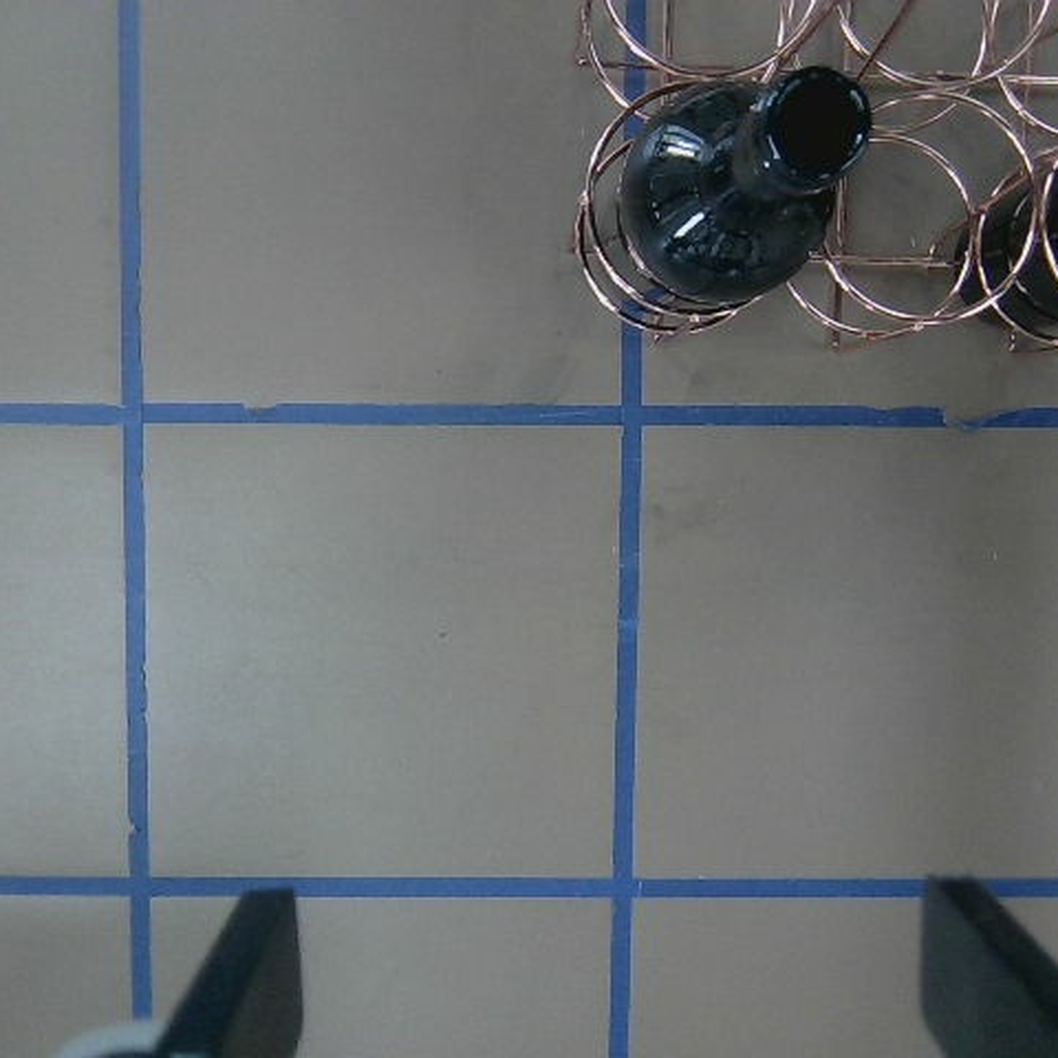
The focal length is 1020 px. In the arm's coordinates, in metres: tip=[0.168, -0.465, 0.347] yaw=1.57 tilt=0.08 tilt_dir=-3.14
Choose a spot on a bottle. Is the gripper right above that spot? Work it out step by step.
Bottle: pixel (726, 203)
Going straight down, the gripper lands at: (555, 634)
Gap right in the picture ~ 0.050 m
Gap up in the picture ~ 0.154 m
Picture right, in the arm's axes = (cos(yaw), sin(yaw)) = (cos(1.57), sin(1.57)) = (0.001, 1.000)
Picture up, in the arm's axes = (-sin(yaw), cos(yaw)) = (-1.000, 0.001)
Move = gap right * picture right + gap up * picture up = 0.050 * (0.001, 1.000) + 0.154 * (-1.000, 0.001) = (-0.154, 0.050) m
Target = tip + move = (0.168, -0.465) + (-0.154, 0.050) = (0.014, -0.415) m
Distance to move = sqrt((-0.154)**2 + 0.050**2) = 0.162 m
Lined up (within 0.02 m)? 0.162 >= 0.02, so no
